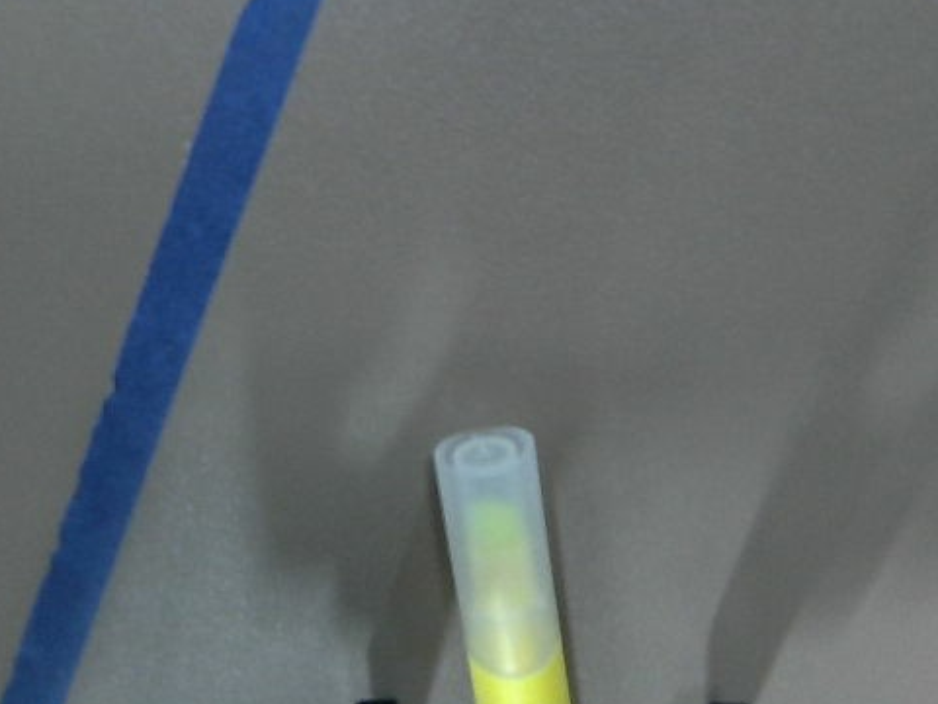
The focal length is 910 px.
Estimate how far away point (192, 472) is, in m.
0.146
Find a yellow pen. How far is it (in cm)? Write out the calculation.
Pixel: (505, 591)
Endpoints: (454, 590), (553, 576)
Size in pixels = √((553 − 454)² + (590 − 576)²) = 100 px
Actual size ≈ 1.6 cm
Depth = focal length × actual size ÷ size in pixels = 910 × 1.6 ÷ 100 = 14.6 cm
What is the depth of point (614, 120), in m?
0.135
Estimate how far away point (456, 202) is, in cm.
13.7
